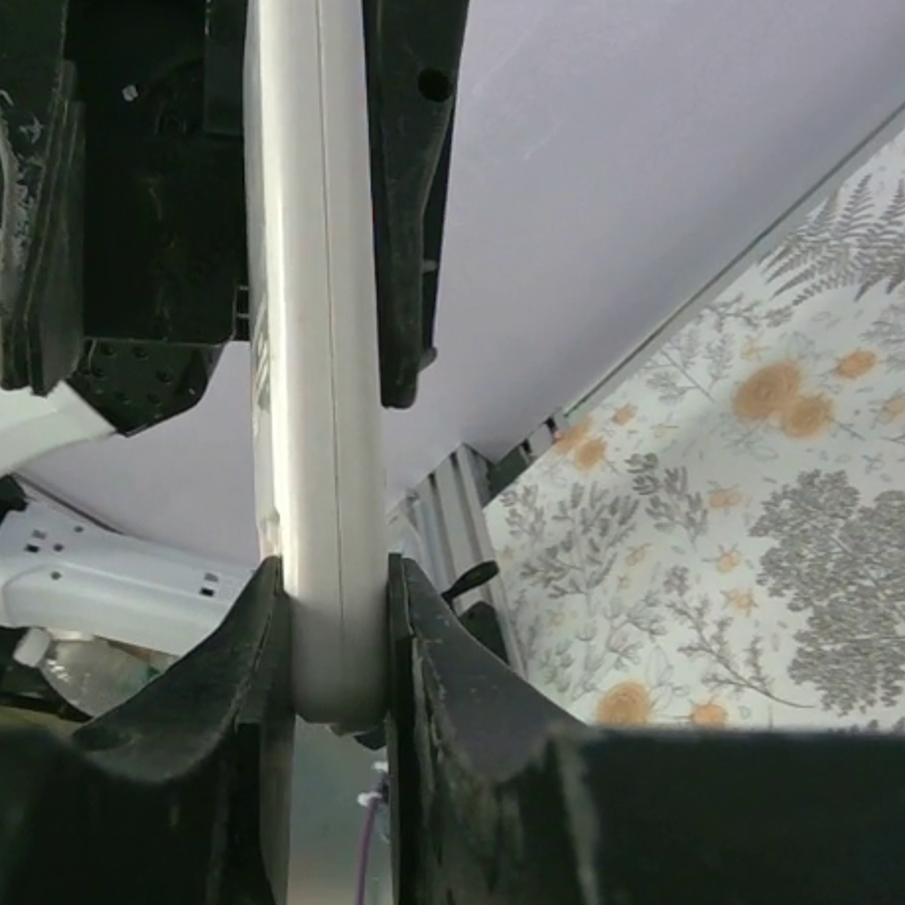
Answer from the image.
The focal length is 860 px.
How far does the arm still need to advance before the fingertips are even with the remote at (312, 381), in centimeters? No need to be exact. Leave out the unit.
1

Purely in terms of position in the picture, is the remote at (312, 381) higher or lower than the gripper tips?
Higher.

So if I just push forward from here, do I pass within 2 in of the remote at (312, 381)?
Yes.

